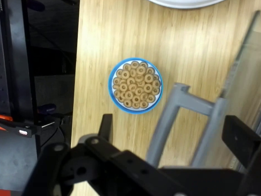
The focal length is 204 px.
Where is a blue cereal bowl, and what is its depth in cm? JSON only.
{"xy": [135, 86], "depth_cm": 35.8}
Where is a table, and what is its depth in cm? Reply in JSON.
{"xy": [93, 45], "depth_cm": 41.0}
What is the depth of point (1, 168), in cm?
45.0
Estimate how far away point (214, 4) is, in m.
0.350
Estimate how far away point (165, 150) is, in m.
0.403
